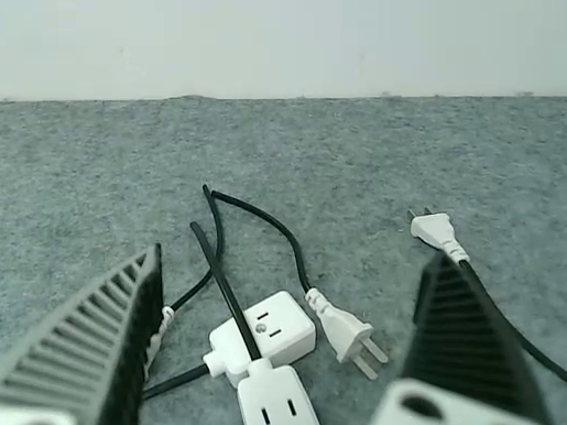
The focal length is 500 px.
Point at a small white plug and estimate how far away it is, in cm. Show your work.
Pixel: (347, 334)
Endpoints: (333, 347), (354, 316)
Span in pixels = sqrt((354 - 333)**2 + (347 - 316)**2) = 37 px
Actual span ~ 1.9 cm
Distance = focal length * actual span / span in pixels = 500 * 1.9 / 37 = 25.7 cm
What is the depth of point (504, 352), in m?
0.08
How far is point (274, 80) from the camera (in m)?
0.48
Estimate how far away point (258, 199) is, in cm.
35.9
